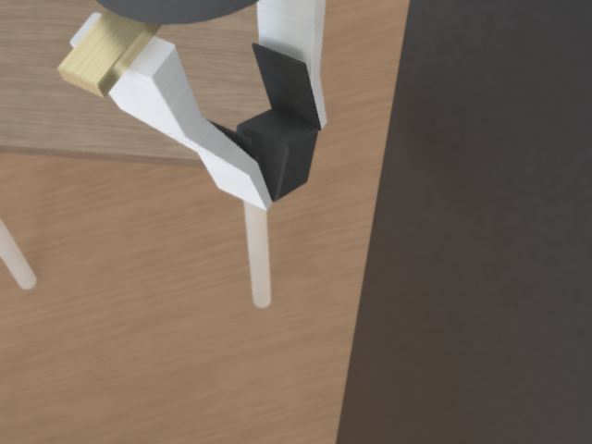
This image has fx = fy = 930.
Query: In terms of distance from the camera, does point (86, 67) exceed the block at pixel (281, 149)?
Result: No
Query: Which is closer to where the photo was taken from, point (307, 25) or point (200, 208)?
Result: point (307, 25)
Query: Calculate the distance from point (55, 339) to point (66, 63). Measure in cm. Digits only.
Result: 126.7
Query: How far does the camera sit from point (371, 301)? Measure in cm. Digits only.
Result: 46.6
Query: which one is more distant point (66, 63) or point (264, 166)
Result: point (264, 166)
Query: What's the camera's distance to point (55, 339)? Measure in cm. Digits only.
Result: 144.9
